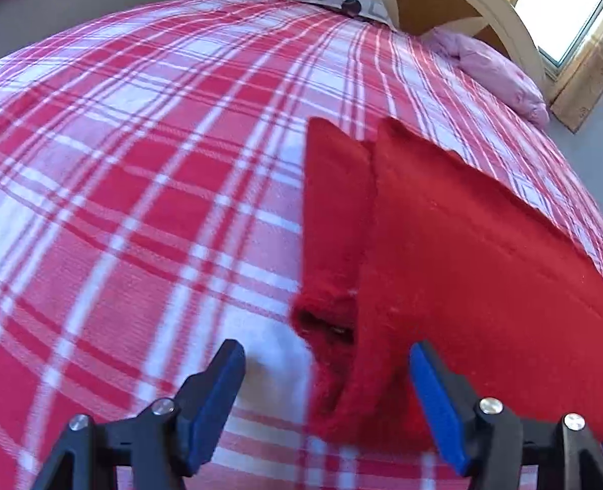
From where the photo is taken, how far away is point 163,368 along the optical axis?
105 mm

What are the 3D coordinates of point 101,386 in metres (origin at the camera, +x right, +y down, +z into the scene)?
(-0.078, 0.052, 0.091)

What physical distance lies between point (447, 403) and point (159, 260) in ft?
0.426

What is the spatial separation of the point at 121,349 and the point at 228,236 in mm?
77

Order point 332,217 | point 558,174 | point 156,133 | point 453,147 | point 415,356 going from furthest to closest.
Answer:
point 558,174, point 453,147, point 156,133, point 332,217, point 415,356

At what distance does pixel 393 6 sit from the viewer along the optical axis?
1.171m

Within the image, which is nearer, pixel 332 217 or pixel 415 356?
pixel 415 356

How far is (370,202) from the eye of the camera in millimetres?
164

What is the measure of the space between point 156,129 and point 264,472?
0.219m

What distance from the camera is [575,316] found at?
0.184 meters

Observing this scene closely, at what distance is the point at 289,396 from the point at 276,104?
0.240 meters

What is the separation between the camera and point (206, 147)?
0.198 meters

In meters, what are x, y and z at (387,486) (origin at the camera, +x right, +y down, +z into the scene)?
(0.034, 0.101, 0.097)

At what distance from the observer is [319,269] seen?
14.4cm

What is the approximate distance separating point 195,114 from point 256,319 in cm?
17.7

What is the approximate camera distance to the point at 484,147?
0.407m

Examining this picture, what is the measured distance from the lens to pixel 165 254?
5.44 inches

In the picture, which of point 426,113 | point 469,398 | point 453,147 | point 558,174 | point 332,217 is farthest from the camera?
point 558,174

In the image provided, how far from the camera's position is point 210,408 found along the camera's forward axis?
0.251 ft

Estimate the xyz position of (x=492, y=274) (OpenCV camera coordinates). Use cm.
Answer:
(12.2, 1.8, 17.0)

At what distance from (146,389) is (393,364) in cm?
9.8

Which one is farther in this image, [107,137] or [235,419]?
[107,137]

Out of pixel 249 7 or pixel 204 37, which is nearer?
pixel 204 37
